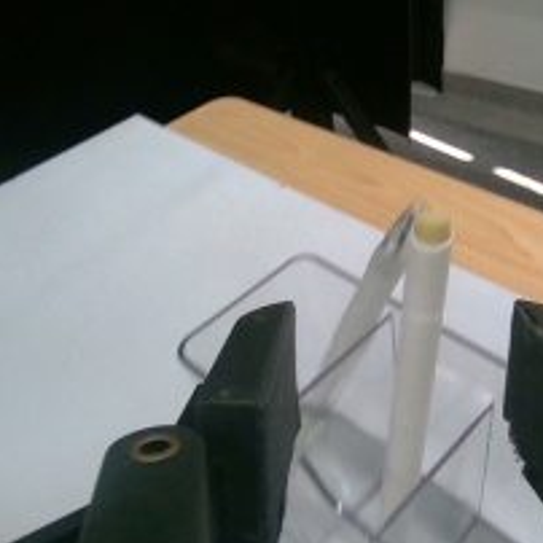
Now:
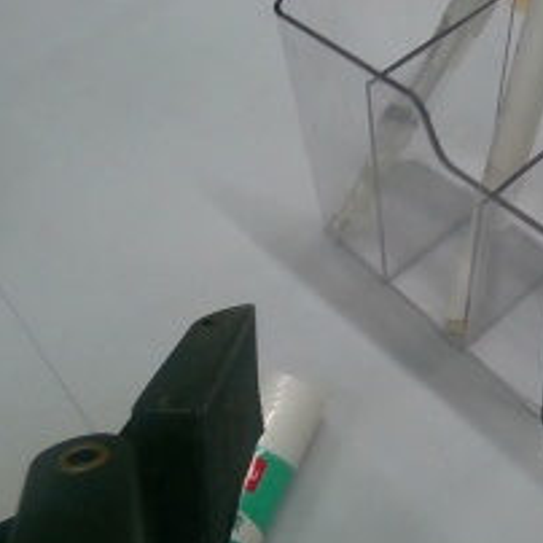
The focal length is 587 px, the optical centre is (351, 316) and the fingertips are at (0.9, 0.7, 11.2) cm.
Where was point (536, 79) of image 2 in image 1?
[416, 397]
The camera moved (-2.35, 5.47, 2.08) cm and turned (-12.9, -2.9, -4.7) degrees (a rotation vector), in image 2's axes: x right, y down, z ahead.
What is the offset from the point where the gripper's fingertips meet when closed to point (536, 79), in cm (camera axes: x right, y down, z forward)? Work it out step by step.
Same point in image 1: (416, 397)
Lens distortion: small
Without the rotation = (416, 397) rotated by (12.9, 2.9, 4.7) degrees = (444, 271)
Disparity in y = 271 - 79 = 192 px
Pixels from centre = 271 - 316 = -45 px
Depth = (focal length · move down - pixels from centre · move ahead) / disparity = (587 · 5.47 - (-45) · 2.08) / 192 = (3210.89 - (-93.6)) / 192 = 3304.49 / 192 = 17.2 cm
Right of the camera = (x - centre x) · depth / focal length = (536 - 351) · 17.2 / 587 = 5.4 cm
Down from the camera = (y - centre y) · depth / focal length = (79 - 316) · 17.2 / 587 = -6.9 cm
From the fingertips = (right, down, depth) - fingertips = (5.4, -6.9, 17.2) - (0.9, 0.7, 11.2) = (4.5, -7.6, 6.0) cm
Between the fingers? no
